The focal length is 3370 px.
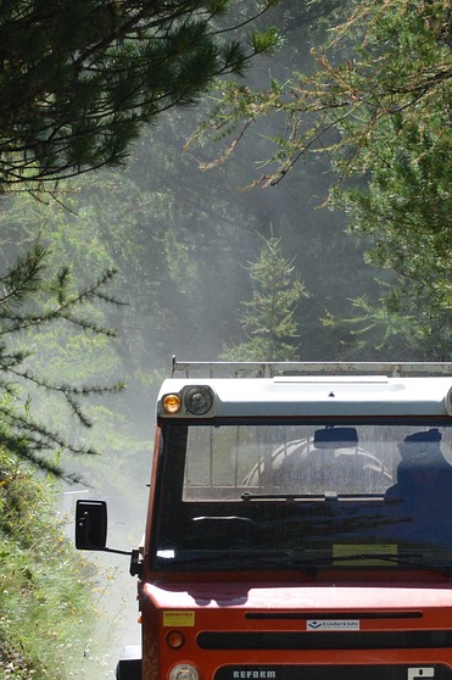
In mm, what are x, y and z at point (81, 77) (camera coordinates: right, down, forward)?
(-710, -1287, 16641)

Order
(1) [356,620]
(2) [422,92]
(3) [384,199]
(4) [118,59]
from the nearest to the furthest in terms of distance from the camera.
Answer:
(4) [118,59]
(1) [356,620]
(2) [422,92]
(3) [384,199]

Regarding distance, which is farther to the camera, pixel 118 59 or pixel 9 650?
pixel 9 650

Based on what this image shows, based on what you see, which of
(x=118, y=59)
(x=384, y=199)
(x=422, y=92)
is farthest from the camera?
(x=384, y=199)

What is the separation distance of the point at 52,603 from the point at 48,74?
54.2 ft

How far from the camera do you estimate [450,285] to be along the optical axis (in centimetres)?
3174

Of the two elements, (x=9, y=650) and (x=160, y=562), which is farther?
(x=9, y=650)

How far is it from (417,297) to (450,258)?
12409mm

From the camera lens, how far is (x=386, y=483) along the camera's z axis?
1995 centimetres

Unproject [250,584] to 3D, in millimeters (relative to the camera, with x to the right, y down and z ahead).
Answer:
(141, 1419, 19575)

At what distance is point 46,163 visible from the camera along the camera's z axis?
15.8 m

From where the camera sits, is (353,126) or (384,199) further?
(384,199)

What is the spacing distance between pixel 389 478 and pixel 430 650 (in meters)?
1.41

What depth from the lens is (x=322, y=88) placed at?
2439 cm

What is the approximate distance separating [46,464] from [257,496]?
758 centimetres

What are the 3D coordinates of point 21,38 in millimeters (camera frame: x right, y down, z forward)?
(-886, -1306, 14723)

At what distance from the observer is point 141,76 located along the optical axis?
16097 millimetres

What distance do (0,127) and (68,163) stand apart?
44.2 inches

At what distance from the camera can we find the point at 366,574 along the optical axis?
19587mm

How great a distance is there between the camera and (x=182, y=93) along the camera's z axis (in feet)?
53.6

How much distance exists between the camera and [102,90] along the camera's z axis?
15865 millimetres

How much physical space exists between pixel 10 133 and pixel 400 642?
16.0 ft

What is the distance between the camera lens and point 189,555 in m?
19.9
